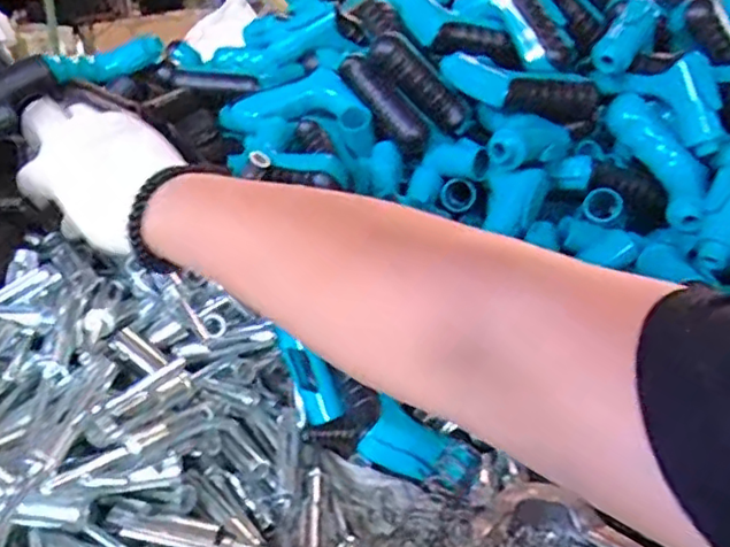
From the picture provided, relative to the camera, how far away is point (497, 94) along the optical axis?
618mm

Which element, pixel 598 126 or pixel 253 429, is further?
pixel 598 126

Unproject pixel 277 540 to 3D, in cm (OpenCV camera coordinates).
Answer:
(-5.7, 17.5, 45.3)

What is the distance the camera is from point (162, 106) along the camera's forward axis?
678 mm

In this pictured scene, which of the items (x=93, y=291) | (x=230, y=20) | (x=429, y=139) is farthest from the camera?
(x=230, y=20)

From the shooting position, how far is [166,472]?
0.428m

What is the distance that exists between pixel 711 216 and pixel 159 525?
48.1 cm

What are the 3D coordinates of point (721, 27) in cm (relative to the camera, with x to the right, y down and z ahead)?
(34.1, -23.6, 67.6)

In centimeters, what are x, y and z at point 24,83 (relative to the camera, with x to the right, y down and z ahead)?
(-28.5, -16.0, 57.5)

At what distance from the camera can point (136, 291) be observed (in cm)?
52.3

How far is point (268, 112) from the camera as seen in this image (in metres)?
0.678

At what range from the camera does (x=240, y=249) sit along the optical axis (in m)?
0.376

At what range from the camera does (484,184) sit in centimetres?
63.2

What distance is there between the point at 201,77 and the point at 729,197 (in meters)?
0.520

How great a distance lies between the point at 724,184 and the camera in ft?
1.929

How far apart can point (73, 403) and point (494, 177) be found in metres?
0.391

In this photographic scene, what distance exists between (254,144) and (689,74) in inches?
15.66

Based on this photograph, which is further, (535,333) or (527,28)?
(527,28)

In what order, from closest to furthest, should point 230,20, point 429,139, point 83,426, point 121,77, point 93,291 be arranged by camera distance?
point 83,426, point 93,291, point 429,139, point 121,77, point 230,20

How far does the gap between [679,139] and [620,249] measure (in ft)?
0.431

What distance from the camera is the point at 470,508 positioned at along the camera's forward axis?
462 millimetres

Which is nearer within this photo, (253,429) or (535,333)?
(535,333)

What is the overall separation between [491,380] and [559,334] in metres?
0.033
